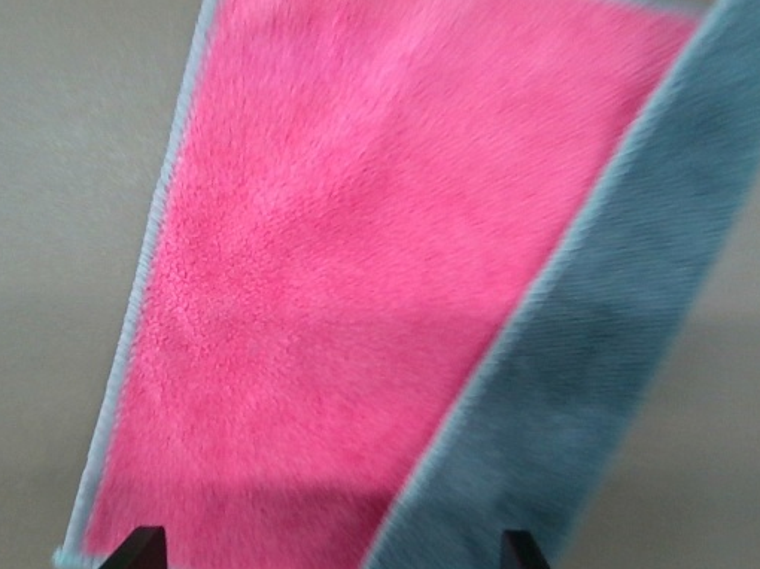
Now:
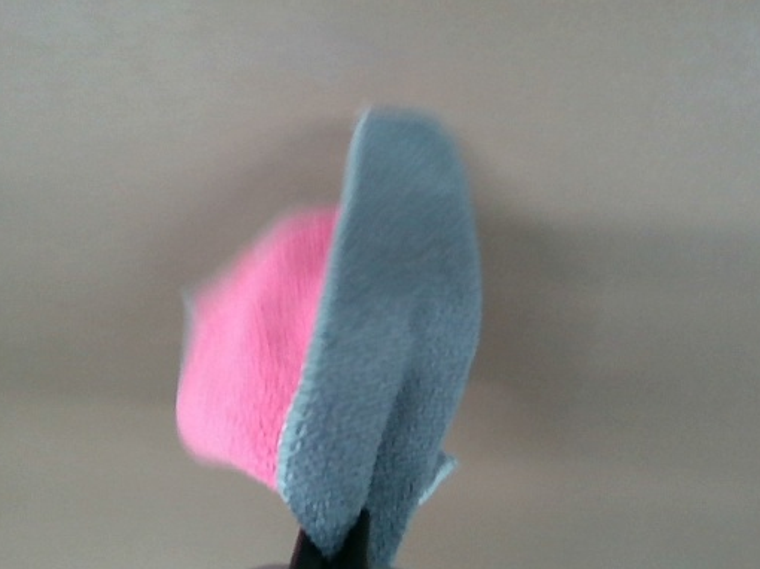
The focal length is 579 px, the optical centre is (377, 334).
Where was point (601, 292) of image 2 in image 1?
[713, 435]
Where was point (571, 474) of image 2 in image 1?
out of view
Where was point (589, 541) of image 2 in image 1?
out of view
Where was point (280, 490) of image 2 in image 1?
moved
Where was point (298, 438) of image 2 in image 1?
moved
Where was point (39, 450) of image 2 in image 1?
out of view
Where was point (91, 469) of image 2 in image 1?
out of view
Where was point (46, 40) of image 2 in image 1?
out of view
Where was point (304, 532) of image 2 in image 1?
on the gripper
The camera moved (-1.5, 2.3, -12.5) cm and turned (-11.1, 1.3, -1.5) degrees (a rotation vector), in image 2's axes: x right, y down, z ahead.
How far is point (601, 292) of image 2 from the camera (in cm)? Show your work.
Match in image 1: (713, 435)
Lens distortion: small
Without the rotation = (713, 435) rotated by (11.1, -1.3, 1.5) degrees = (689, 330)
Disparity in x = 689 - 601 = 88 px
Pixels from centre = 689 - 377 = 312 px
Depth = (focal length × move right - pixels from centre × move ahead) / disparity = (579 × (-1.5) - 312 × (-12.5)) / 88 = (-868.5 - (-3900)) / 88 = 3031.5 / 88 = 34.4 cm
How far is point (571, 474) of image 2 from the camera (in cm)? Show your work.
Match in image 1: out of view, so can't triangulate
Estimated depth ≈ 37.6 cm
